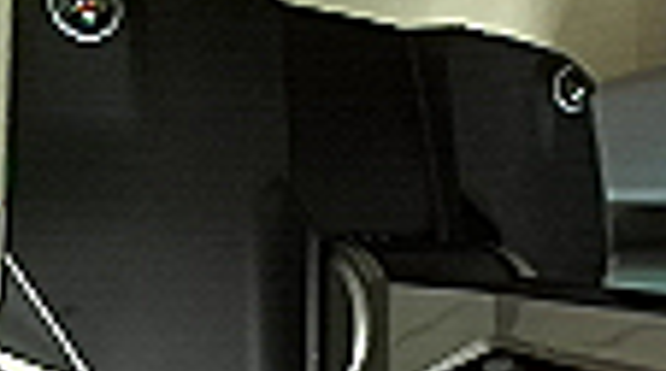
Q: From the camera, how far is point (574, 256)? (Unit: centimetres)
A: roughly 64.3 cm
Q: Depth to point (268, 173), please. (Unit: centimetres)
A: roughly 45.6 cm
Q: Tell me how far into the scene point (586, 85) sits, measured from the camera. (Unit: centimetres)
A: roughly 67.4 cm
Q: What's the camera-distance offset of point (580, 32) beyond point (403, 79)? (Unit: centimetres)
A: roughly 55.4 cm
